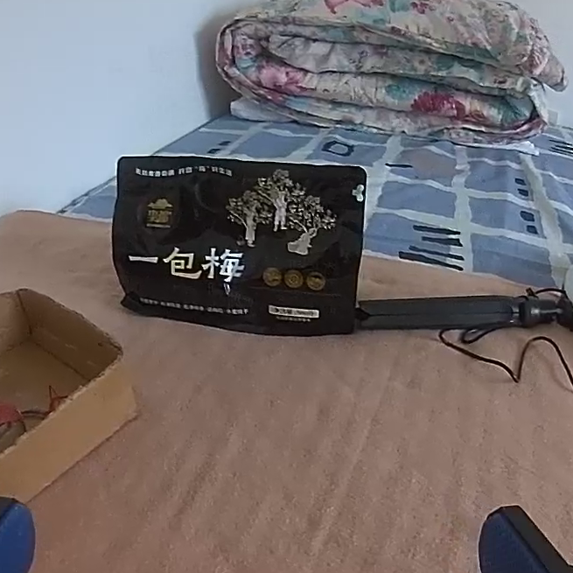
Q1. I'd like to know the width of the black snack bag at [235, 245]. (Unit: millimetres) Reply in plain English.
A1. Edge to edge, the black snack bag at [235, 245] spans 159 millimetres.

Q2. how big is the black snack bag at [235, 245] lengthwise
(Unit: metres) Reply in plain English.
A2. Taking its longest dimension, the black snack bag at [235, 245] measures about 0.234 metres.

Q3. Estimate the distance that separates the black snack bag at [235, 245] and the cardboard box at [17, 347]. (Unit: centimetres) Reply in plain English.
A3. Straight-line distance, the black snack bag at [235, 245] to the cardboard box at [17, 347]: 23.1 centimetres.

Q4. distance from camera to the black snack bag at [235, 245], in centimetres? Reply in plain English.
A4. Relative to the camera, the black snack bag at [235, 245] sits at a depth of 49.3 centimetres.

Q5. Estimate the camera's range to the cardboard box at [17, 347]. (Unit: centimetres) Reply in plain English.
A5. Measured from the camera, the cardboard box at [17, 347] is 48.4 centimetres away.

